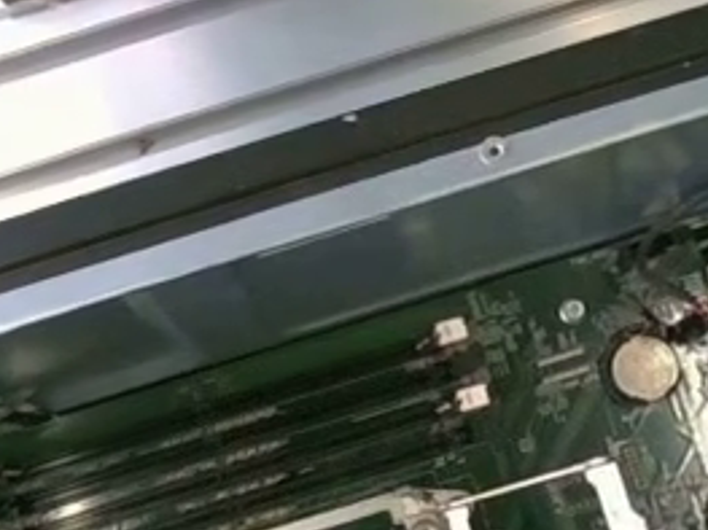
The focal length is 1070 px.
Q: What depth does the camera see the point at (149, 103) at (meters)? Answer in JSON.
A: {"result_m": 0.376}
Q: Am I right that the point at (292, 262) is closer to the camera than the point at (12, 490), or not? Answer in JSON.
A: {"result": true}
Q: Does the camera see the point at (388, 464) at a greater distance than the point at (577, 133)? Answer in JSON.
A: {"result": true}
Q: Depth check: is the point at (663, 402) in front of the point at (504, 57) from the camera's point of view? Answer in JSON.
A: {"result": true}
